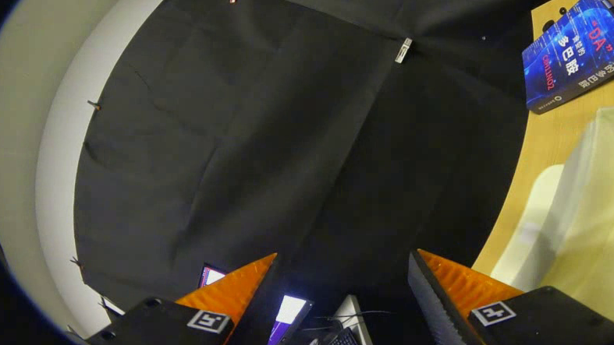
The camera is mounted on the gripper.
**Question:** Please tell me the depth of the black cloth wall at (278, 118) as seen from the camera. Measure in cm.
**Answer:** About 76.5 centimeters

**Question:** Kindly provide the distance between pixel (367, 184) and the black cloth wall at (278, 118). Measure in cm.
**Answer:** About 35.2 centimeters

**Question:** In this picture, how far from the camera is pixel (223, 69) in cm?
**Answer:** About 81.4 centimeters

